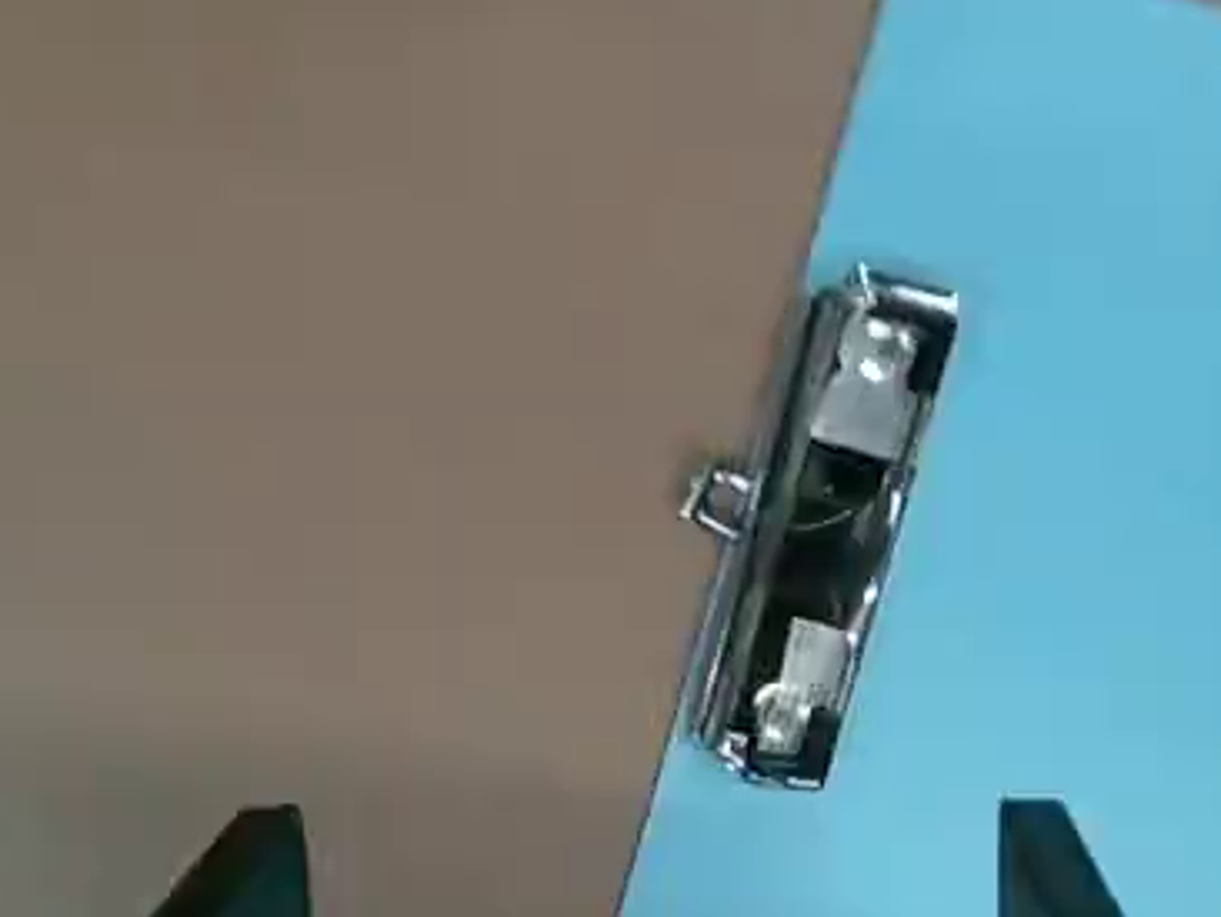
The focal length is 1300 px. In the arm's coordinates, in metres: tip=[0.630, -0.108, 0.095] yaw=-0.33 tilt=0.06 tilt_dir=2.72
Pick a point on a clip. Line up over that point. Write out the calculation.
Clip: at (815, 528)
Spot straight below the gripper: (718, 606)
Gap right in the picture ≈ 0.018 m
Gap up in the picture ≈ 0.016 m
Picture right, in the arm's axes = (cos(yaw), sin(yaw)) = (cos(-0.33), sin(-0.33)) = (0.946, -0.324)
Picture up, in the arm's axes = (-sin(yaw), cos(yaw)) = (0.324, 0.946)
Move = gap right × picture right + gap up × picture up = 0.018 × (0.946, -0.324) + 0.016 × (0.324, 0.946) = (0.022, 0.009) m
Target = tip + move = (0.630, -0.108) + (0.022, 0.009) = (0.652, -0.099) m
Length of the move = √(0.022² + 0.009²) = 0.024 m
Lined up before the move (within 0.02 m)? 0.024 ≥ 0.02, so no
